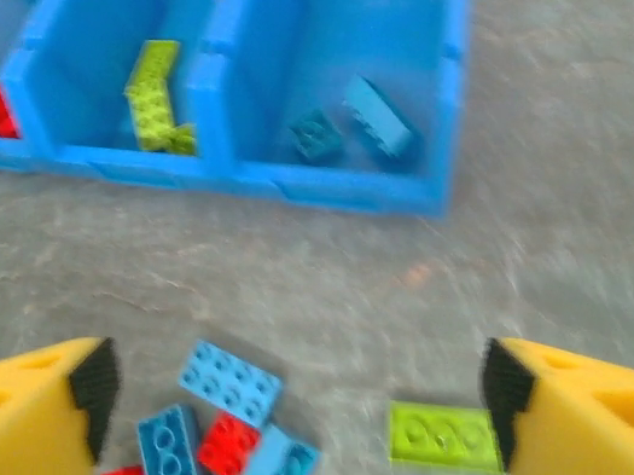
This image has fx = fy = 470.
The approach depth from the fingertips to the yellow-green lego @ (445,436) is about 0.113 meters.
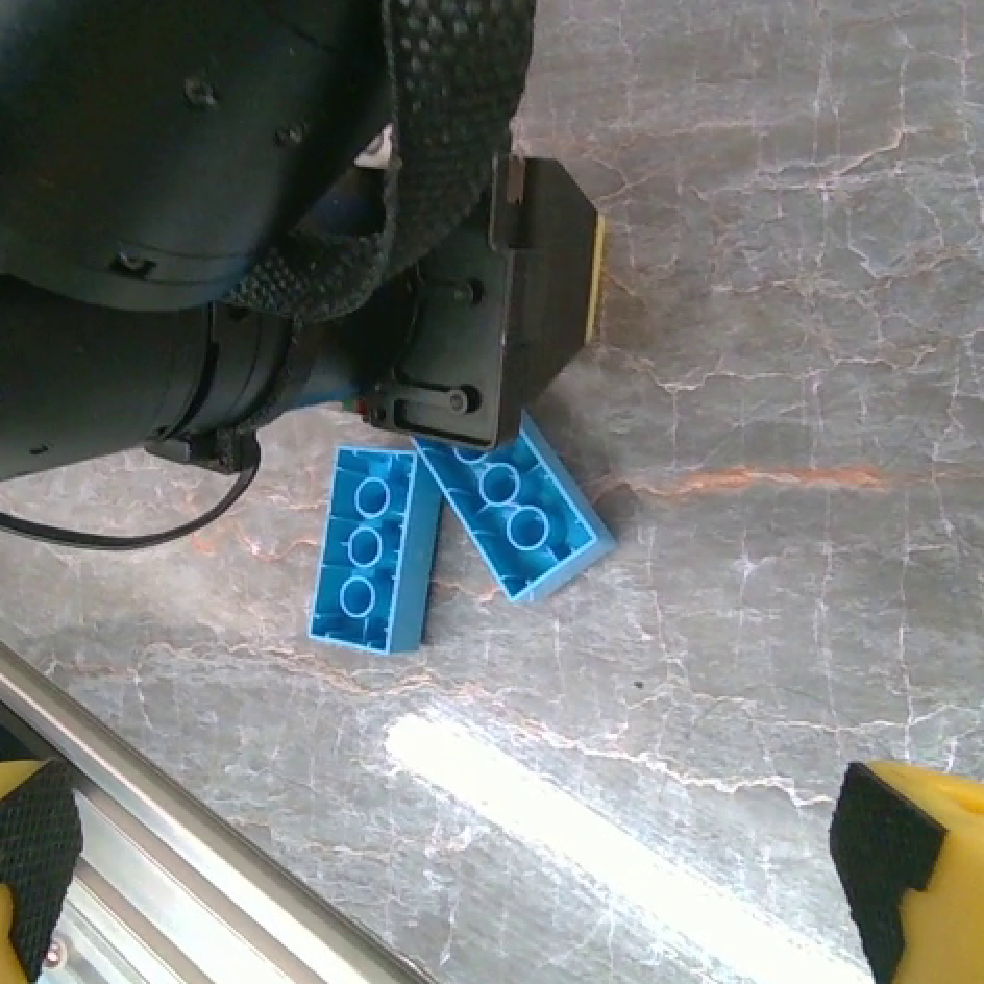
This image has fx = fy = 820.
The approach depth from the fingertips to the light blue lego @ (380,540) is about 0.157 meters.
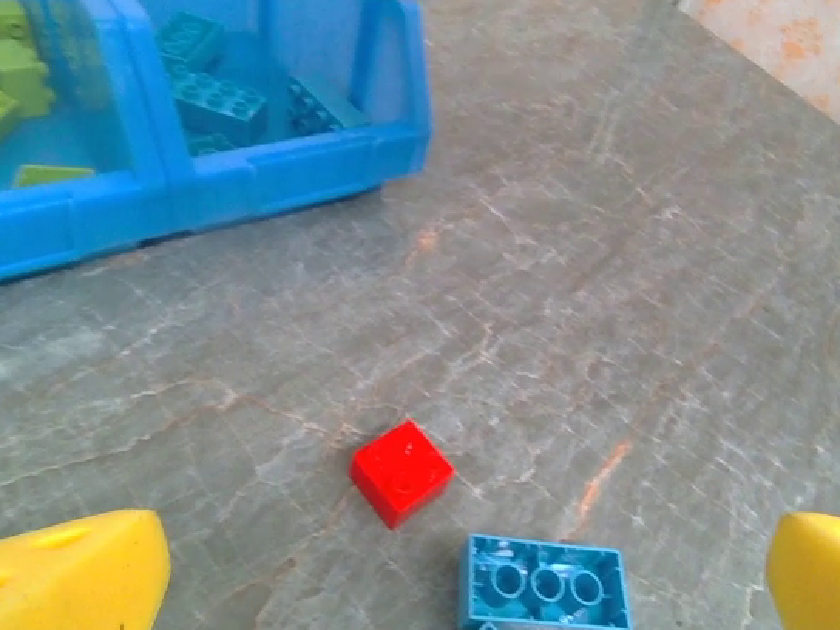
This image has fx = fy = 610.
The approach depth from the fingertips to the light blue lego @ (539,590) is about 0.098 meters.
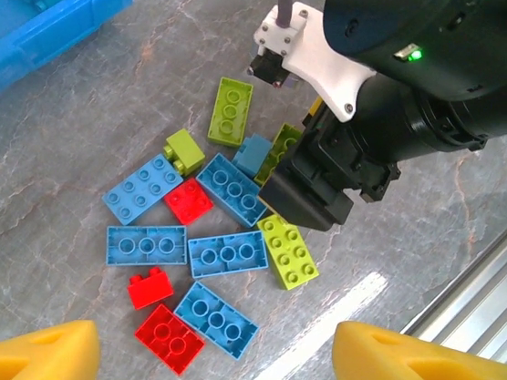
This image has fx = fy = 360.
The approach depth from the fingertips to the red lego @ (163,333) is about 0.139 meters.
